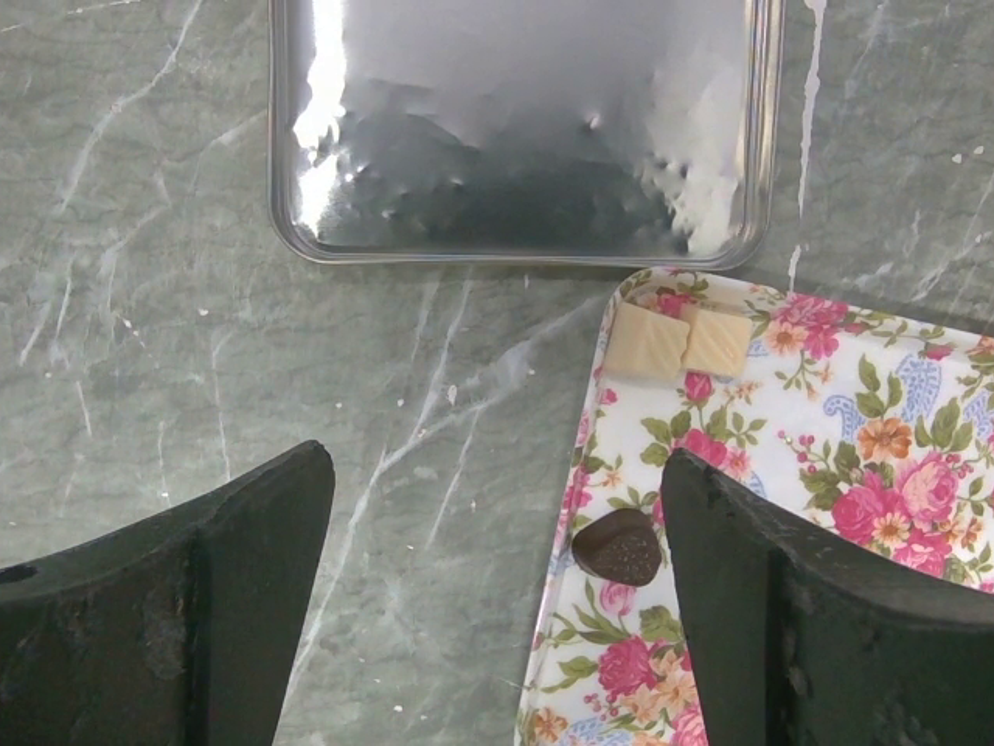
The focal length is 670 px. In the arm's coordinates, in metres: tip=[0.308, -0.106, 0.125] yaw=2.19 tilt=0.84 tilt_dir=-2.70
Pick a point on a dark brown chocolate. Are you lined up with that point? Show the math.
Dark brown chocolate: at (617, 547)
Spot straight below the gripper: (450, 403)
Offset right in the image ≈ 0.063 m
Offset up in the image ≈ -0.055 m
Image right, in the arm's axes = (cos(yaw), sin(yaw)) = (cos(2.19), sin(2.19)) = (-0.580, 0.814)
Image up, in the arm's axes = (-sin(yaw), cos(yaw)) = (-0.814, -0.580)
Move = offset right × image right + offset up × image up = 0.063 × (-0.580, 0.814) + (-0.055) × (-0.814, -0.580) = (0.008, 0.083) m
Goal = tip + move = (0.308, -0.106) + (0.008, 0.083) = (0.316, -0.023) m
Length of the move = √(0.008² + 0.083²) = 0.083 m
Lined up (within 0.02 m)? 0.083 ≥ 0.02, so no
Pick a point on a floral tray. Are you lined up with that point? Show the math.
Floral tray: at (977, 451)
Spot straight below the gripper: (450, 403)
Offset right in the image ≈ 0.230 m
Offset up in the image ≈ -0.023 m
Image right, in the arm's axes = (cos(yaw), sin(yaw)) = (cos(2.19), sin(2.19)) = (-0.580, 0.814)
Image up, in the arm's axes = (-sin(yaw), cos(yaw)) = (-0.814, -0.580)
Move = offset right × image right + offset up × image up = 0.230 × (-0.580, 0.814) + (-0.023) × (-0.814, -0.580) = (-0.115, 0.201) m
Goal = tip + move = (0.308, -0.106) + (-0.115, 0.201) = (0.193, 0.095) m
Length of the move = √((-0.115)² + 0.201²) = 0.232 m
Lined up (within 0.02 m)? 0.232 ≥ 0.02, so no
